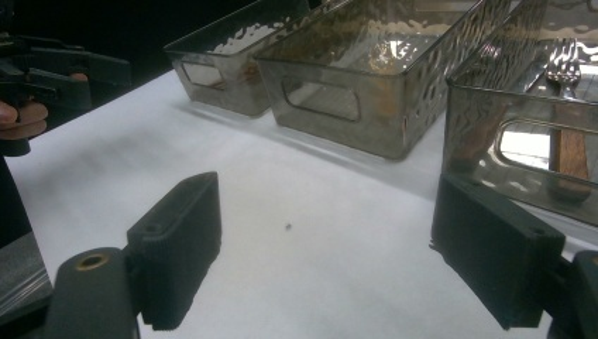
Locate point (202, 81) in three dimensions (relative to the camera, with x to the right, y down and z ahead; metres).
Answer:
(-0.120, -0.110, 0.383)

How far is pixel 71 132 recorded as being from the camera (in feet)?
1.46

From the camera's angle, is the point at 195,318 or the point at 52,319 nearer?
the point at 52,319

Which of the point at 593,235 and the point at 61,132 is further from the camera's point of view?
the point at 61,132

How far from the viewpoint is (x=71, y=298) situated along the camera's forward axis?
0.05m

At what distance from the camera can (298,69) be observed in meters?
0.26

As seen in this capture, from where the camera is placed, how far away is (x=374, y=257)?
19.2 centimetres

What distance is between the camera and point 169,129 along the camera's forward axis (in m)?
0.39

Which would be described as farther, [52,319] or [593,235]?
[593,235]

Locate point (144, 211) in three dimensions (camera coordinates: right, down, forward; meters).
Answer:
(-0.140, 0.038, 0.278)

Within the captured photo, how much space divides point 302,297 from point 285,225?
59 millimetres

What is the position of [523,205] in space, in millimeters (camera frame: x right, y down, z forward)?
(143, 23, 193)

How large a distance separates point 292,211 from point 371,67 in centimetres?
23.6

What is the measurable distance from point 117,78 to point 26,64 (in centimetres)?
7.4

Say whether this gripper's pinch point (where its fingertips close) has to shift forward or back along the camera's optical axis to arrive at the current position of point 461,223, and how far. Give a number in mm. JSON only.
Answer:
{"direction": "back", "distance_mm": 28}

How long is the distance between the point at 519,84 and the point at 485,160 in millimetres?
151

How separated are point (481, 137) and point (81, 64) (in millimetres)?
363

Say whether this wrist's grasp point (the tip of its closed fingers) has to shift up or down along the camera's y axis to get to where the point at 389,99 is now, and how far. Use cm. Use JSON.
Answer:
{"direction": "up", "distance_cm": 5.6}

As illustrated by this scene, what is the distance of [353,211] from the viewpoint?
22.5 cm

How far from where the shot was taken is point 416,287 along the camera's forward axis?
6.79 inches

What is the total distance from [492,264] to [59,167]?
1.482 ft

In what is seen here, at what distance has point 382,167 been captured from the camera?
251 mm

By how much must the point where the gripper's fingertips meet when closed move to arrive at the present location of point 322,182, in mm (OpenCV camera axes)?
(11, 5, 141)

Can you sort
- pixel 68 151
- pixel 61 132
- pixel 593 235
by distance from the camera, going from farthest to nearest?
pixel 61 132 → pixel 68 151 → pixel 593 235

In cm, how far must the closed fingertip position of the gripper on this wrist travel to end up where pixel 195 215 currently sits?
5.0

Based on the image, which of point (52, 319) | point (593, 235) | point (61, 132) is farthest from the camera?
point (61, 132)

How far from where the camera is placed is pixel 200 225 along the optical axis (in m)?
0.08
